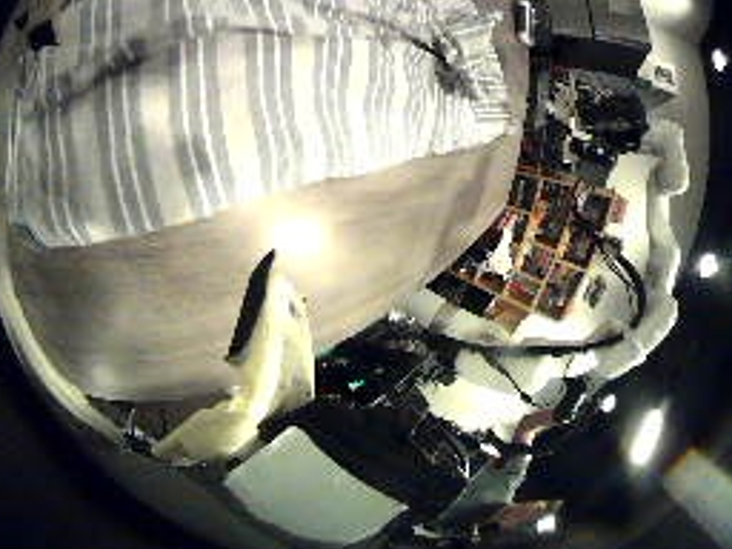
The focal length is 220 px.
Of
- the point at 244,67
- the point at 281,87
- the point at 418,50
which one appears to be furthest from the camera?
the point at 418,50

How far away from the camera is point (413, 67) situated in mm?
168

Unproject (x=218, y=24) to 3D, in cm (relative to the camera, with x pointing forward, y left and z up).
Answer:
(5.5, 10.4, 14.6)

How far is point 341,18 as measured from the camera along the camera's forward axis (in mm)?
92

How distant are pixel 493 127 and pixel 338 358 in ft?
2.13

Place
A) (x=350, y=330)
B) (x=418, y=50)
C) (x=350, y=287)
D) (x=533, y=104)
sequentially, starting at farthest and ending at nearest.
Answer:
1. (x=533, y=104)
2. (x=350, y=330)
3. (x=350, y=287)
4. (x=418, y=50)

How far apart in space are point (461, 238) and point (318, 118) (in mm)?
505

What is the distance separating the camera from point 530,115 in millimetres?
1513

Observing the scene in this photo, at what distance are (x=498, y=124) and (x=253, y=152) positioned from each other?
1.409ft

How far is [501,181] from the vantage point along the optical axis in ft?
2.06

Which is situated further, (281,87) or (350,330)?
(350,330)

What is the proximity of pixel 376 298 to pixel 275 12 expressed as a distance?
0.41m

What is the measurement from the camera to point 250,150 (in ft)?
0.43

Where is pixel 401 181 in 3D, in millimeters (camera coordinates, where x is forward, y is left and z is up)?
(285, -52, 128)

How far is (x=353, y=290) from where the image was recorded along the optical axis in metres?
0.34

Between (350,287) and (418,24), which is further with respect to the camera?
(350,287)

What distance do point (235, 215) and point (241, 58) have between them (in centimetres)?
13.1

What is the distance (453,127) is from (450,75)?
3.38 inches

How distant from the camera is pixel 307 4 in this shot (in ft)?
0.23

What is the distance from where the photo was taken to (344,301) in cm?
34.3

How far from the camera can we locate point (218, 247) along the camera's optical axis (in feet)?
0.58

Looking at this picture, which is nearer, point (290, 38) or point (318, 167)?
point (290, 38)

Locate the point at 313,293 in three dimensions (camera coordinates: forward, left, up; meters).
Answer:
(0.289, 0.068, -0.026)
